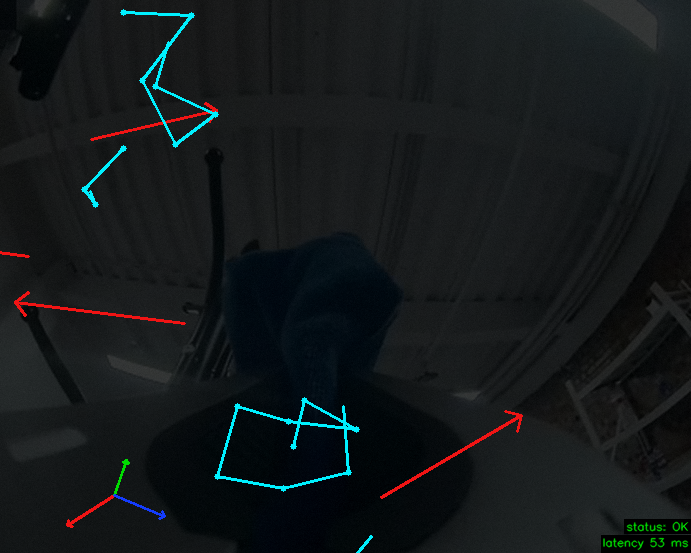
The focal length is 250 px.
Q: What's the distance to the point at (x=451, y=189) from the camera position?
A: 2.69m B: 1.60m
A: B
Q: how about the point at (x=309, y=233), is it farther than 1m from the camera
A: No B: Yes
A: B
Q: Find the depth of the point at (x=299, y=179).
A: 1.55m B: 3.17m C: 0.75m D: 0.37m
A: A
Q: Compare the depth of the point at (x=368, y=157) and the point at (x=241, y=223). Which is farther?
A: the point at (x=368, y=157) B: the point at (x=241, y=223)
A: B
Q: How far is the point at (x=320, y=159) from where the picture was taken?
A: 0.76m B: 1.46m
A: B
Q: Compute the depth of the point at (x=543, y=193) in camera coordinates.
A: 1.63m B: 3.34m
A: A
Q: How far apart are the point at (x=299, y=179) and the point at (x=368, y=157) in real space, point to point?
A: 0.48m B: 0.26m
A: A
